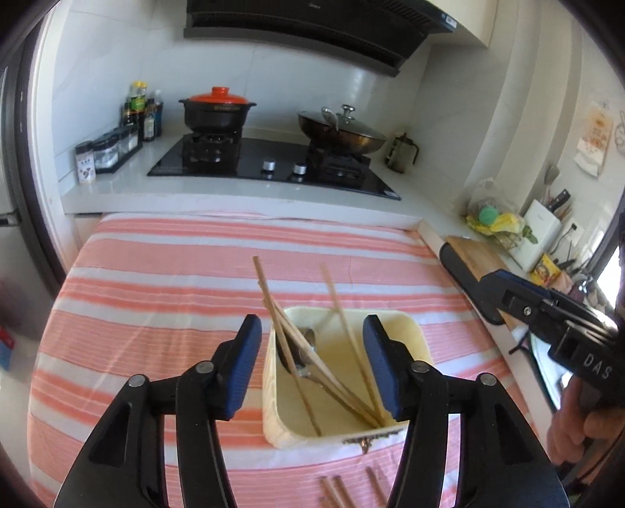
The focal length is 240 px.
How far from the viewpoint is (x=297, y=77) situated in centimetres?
79.6

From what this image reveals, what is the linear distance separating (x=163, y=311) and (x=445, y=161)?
1026mm

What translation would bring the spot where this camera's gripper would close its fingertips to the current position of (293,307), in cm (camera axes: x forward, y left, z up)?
(9.6, 1.6, -1.2)

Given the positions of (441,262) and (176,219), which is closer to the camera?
(176,219)

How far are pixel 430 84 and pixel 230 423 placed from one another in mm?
1334

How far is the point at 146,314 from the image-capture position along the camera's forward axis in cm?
29.2

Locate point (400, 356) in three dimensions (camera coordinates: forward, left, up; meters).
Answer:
(0.091, -0.038, -0.041)

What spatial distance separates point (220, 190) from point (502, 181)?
1005 millimetres

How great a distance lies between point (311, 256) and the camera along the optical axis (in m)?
0.49

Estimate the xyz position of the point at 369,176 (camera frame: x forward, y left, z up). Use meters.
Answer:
(0.825, -0.214, 0.299)

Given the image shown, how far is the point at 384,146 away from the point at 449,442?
46.57 inches

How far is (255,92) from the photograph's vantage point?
0.80m

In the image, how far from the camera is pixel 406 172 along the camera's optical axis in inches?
40.91

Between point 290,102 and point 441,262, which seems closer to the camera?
point 441,262

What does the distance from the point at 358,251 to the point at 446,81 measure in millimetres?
910

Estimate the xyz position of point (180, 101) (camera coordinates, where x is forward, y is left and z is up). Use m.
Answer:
(0.538, 0.394, 0.475)

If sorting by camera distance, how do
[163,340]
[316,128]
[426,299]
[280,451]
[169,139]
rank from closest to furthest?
[280,451], [163,340], [426,299], [316,128], [169,139]

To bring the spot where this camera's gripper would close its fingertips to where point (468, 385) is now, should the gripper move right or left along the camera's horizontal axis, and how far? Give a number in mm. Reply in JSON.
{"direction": "right", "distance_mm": 63}

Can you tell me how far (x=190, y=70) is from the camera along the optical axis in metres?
0.66

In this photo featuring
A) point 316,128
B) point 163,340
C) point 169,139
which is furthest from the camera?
point 169,139

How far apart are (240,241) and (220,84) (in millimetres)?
755

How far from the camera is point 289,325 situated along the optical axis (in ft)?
0.70

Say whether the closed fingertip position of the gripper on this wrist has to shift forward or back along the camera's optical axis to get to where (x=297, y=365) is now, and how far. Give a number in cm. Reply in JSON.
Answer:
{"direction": "forward", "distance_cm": 9.0}

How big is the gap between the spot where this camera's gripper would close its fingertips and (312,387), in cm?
20.0

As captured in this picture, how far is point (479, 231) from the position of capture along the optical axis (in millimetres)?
720

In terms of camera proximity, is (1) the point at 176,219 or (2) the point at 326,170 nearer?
(1) the point at 176,219

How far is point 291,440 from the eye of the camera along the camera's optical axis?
0.508 feet
